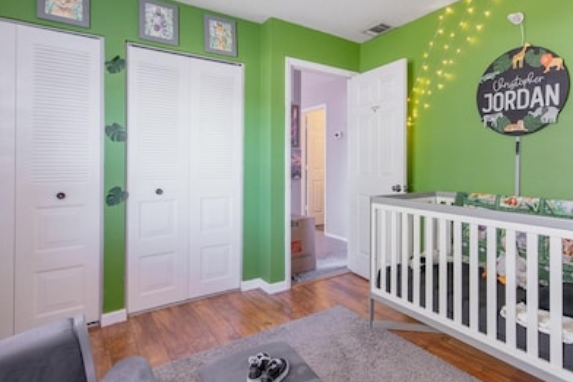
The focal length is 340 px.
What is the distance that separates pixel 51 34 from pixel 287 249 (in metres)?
2.39

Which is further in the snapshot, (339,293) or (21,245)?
(339,293)

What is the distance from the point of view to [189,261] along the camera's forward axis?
10.2 ft

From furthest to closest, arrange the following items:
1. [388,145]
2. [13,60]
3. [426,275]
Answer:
[388,145] → [13,60] → [426,275]

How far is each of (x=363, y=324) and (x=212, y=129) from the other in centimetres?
199

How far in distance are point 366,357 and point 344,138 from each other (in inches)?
130

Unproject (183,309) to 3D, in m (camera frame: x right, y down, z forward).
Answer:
(-0.77, 0.91, 3.00)

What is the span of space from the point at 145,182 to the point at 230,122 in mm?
843

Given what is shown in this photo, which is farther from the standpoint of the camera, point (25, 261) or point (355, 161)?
point (355, 161)

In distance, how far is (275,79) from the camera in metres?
3.04

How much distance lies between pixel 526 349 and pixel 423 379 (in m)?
0.58

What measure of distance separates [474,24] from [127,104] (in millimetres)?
2721

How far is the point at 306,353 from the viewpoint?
219 cm

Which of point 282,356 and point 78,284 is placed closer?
point 282,356

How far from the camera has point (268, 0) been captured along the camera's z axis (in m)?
2.62

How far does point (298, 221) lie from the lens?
3.60 m

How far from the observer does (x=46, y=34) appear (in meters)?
2.47

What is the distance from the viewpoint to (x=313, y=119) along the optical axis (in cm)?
565

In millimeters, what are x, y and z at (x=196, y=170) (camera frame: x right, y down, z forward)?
(-722, -202, 3056)

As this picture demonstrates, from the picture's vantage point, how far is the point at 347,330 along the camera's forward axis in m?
2.42

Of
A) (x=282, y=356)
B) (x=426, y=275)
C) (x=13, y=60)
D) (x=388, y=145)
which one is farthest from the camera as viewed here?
(x=388, y=145)

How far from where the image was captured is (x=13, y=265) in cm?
254

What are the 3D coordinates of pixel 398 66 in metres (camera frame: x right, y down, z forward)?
(1.03, -1.13, 2.84)
